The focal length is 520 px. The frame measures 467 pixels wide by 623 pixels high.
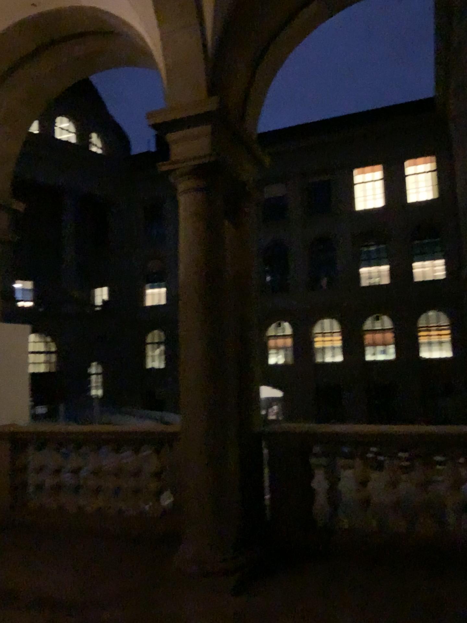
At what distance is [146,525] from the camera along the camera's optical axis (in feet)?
16.3

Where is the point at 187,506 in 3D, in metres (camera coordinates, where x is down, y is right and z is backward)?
(1.54, -0.35, -3.98)

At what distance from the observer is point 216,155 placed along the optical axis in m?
4.09

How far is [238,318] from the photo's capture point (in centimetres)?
444

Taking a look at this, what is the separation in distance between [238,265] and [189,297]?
0.76m

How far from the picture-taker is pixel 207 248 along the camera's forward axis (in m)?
3.98

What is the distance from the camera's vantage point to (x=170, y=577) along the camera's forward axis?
12.2 ft

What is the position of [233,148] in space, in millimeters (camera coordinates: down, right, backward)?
(-1319, 8, -4395)

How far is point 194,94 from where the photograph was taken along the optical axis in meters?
4.06

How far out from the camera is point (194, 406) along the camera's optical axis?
382cm

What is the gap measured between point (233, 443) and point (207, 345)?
895 millimetres

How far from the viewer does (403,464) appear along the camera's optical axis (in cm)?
402

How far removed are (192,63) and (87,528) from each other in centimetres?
425

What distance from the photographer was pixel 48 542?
15.2 feet

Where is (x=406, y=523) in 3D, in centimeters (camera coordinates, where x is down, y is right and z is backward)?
(166, 132, -396)
